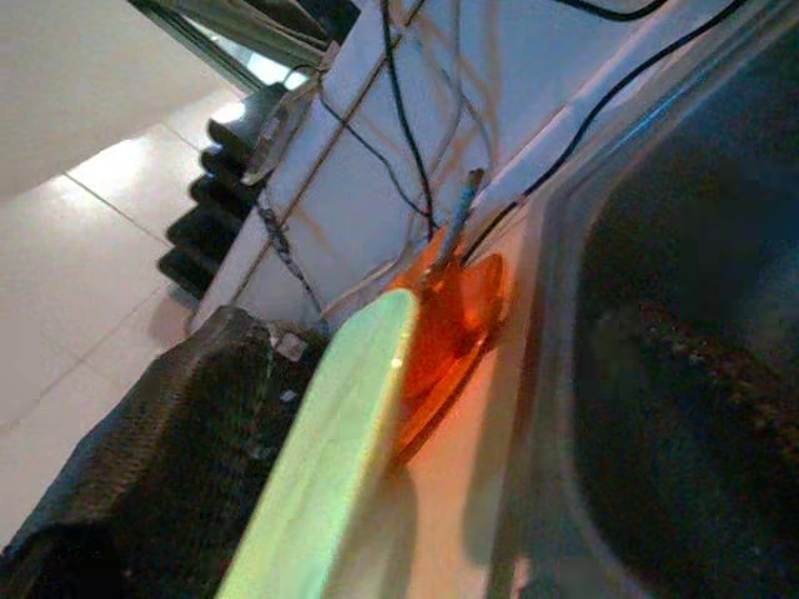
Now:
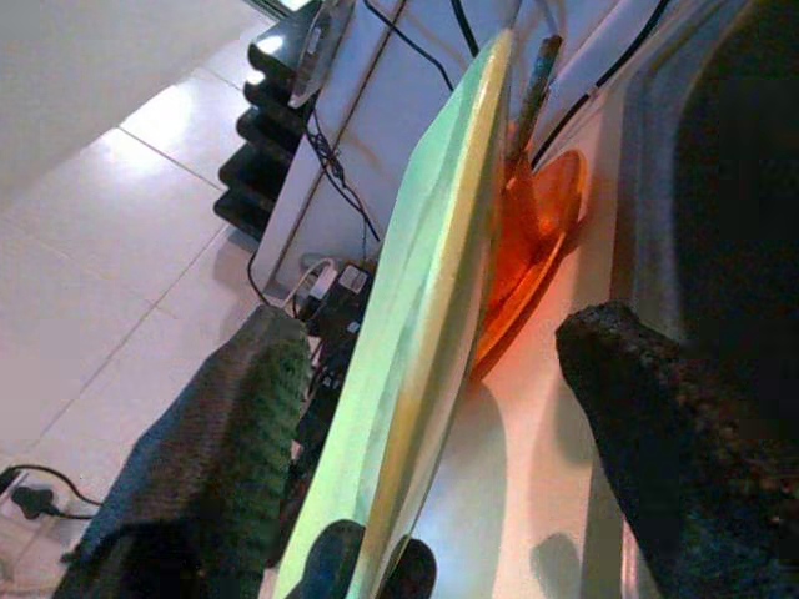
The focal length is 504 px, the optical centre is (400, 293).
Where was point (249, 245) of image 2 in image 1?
[189, 303]
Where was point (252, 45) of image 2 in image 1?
[213, 121]
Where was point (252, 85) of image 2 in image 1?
[209, 155]
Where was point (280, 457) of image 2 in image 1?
on the gripper
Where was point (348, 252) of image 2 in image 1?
[290, 319]
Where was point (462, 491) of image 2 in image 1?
[374, 581]
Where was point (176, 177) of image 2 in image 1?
[122, 230]
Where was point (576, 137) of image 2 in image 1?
[503, 239]
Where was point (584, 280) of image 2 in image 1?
[498, 380]
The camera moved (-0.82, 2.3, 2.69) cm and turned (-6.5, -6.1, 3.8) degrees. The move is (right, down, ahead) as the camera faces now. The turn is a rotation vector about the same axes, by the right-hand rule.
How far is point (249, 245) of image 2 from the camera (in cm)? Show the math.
Match in image 1: (189, 303)
Lens distortion: small
Corrected for the turn = (189, 303) rotated by (6.5, 6.1, -3.8) degrees = (248, 258)
Shift in y = 258 - 245 = 13 px
Pixels from centre = 258 - 293 = -35 px
Depth = (focal length · move down - pixels from centre · move ahead) / shift = (504 · 2.3 - (-35) · 2.69) / 13 = (1159.2 - (-94.15)) / 13 = 1253.35 / 13 = 96.4 cm
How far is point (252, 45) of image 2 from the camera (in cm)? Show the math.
Match in image 1: (213, 121)
Lens distortion: small
Corrected for the turn = (213, 121) rotated by (6.5, 6.1, -3.8) degrees = (252, 73)
Shift in y = 73 - 45 = 28 px
Pixels from centre = 73 - 293 = -220 px
Depth = (focal length · move down - pixels from centre · move ahead) / shift = (504 · 2.3 - (-220) · 2.69) / 28 = (1159.2 - (-591.8)) / 28 = 1751 / 28 = 62.5 cm
